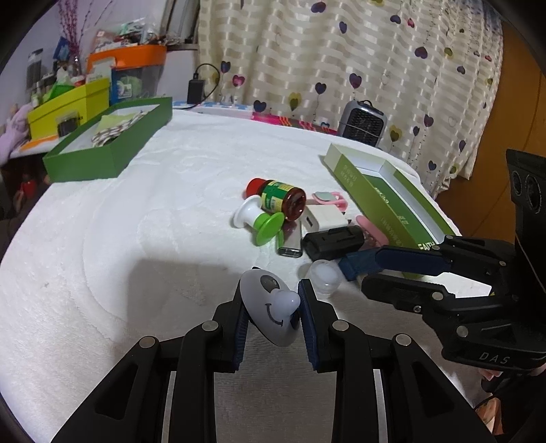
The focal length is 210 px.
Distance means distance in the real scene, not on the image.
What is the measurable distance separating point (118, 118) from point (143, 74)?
1.273ft

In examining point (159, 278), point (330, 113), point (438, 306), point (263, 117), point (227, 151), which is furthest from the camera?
point (330, 113)

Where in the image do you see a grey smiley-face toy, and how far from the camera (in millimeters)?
(270, 307), 92 millimeters

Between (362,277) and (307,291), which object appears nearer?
(307,291)

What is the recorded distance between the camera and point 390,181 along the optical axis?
356mm

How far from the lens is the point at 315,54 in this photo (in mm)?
511

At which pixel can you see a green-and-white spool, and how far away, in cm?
(259, 222), 17.0 cm

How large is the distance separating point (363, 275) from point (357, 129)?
43.1 cm

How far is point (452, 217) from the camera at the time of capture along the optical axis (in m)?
0.804

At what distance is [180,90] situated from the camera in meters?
0.625

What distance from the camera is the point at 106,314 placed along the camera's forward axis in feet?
0.334

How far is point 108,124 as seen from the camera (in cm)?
24.3

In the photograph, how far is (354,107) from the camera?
1.385ft

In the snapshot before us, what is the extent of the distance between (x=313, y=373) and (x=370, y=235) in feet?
0.484

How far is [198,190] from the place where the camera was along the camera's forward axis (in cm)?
21.2

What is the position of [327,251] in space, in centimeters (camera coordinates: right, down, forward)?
(4.7, 1.7, 17.3)

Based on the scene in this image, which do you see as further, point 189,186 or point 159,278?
point 189,186

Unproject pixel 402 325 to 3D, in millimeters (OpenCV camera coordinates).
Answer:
(118, 85, 149)

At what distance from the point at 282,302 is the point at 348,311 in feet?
0.286
